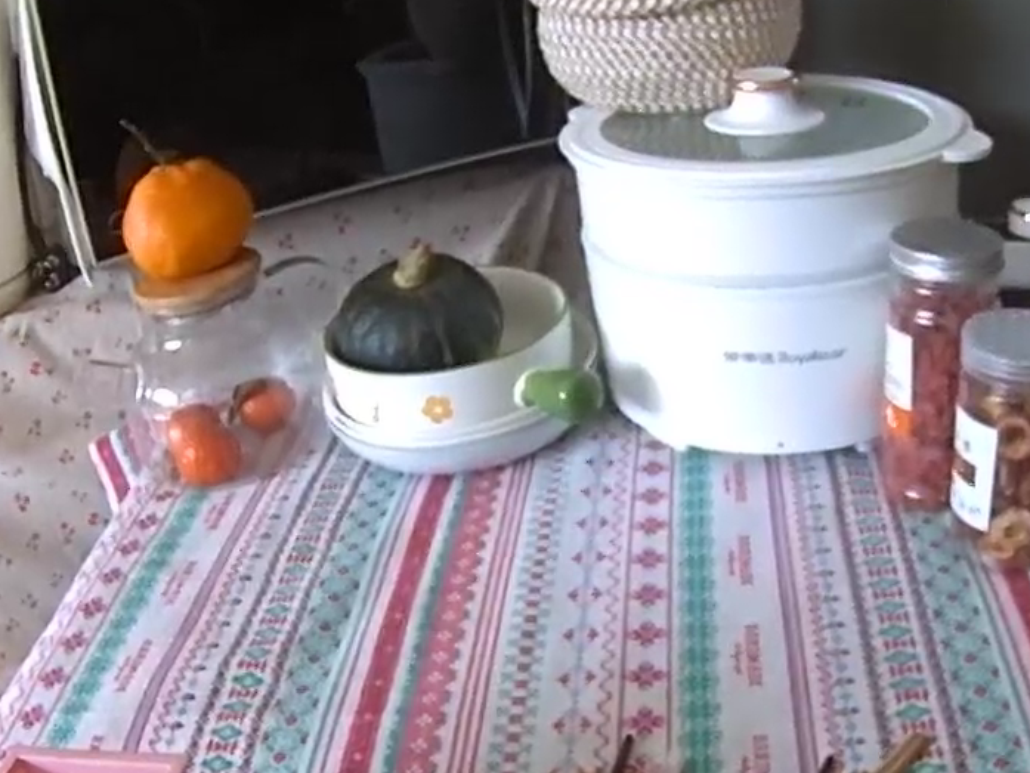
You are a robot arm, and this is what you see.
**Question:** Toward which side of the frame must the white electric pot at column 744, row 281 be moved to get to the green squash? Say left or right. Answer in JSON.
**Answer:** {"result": "left"}

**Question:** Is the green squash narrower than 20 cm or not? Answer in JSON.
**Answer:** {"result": true}

